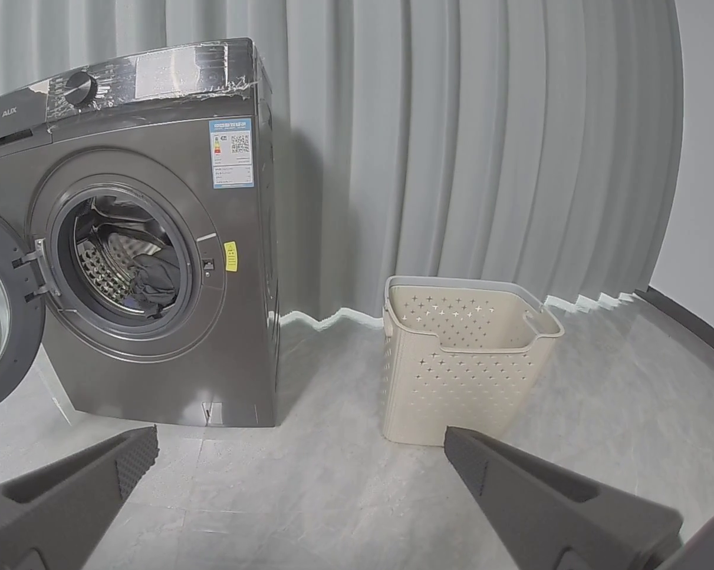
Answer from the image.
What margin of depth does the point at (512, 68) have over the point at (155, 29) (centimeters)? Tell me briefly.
It's 31.8 centimetres farther away.

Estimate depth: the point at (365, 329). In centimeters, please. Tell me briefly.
It's about 121.3 centimetres away.

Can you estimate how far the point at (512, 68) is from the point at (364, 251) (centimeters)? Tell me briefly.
Somewhere around 94.0 centimetres.

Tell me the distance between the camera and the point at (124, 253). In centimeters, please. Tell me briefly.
Roughly 68.7 centimetres.

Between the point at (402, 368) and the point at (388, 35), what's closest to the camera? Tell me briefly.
The point at (402, 368) is nearer the lens.

